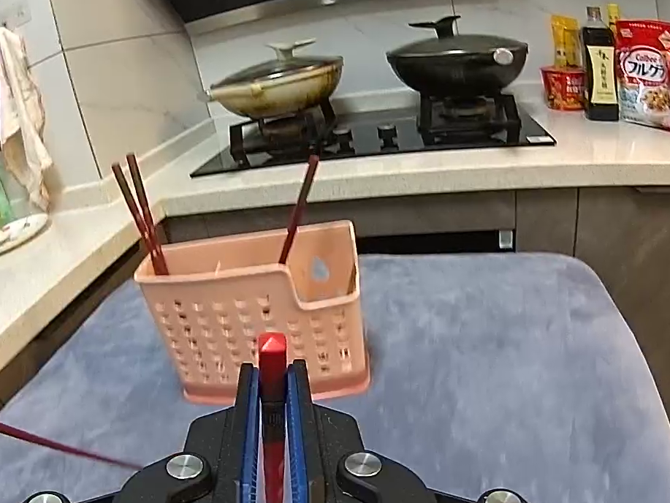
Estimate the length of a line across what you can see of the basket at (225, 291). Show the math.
Real span ≈ 18.0 cm
Opposite edges: (160, 331), (360, 305)
Span in the image = sqrt((360 - 160)^2 + (331 - 305)^2) = 202 px
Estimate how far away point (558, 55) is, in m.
0.958
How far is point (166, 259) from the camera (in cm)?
42.6
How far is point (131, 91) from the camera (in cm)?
102.5
